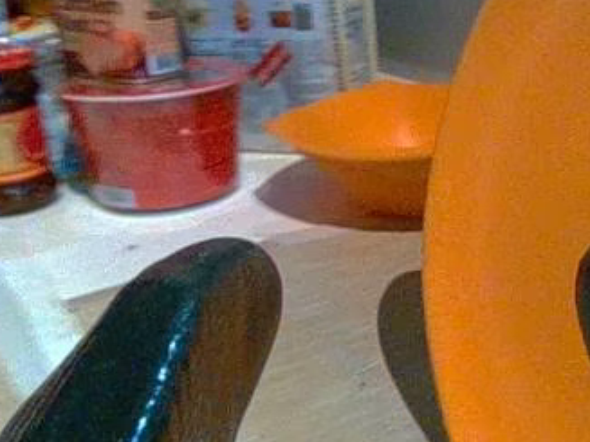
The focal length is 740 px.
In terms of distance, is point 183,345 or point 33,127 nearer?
point 183,345

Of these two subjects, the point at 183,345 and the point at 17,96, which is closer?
the point at 183,345

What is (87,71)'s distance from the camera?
533 millimetres

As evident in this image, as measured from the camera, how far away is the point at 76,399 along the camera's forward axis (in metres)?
0.067

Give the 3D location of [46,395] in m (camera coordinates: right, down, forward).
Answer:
(-0.022, 0.016, 0.069)

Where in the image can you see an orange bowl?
(365, 138)

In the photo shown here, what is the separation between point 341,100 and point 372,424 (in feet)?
1.025

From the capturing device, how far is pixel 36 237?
1.627ft

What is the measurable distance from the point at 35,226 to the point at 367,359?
0.288 m

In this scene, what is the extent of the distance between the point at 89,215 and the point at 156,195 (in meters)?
0.052

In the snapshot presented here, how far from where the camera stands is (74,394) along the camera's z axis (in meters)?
0.068

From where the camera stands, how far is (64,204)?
0.546 metres

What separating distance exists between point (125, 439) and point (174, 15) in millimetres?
488

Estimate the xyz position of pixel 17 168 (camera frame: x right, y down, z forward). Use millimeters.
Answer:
(-189, -36, 522)

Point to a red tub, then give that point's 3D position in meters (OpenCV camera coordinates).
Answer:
[157, 138], at (-0.089, -0.055, 0.492)

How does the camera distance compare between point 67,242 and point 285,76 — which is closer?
point 67,242

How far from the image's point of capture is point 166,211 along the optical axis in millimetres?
519

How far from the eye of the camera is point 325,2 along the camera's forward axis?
0.542 meters

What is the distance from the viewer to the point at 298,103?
0.588 meters
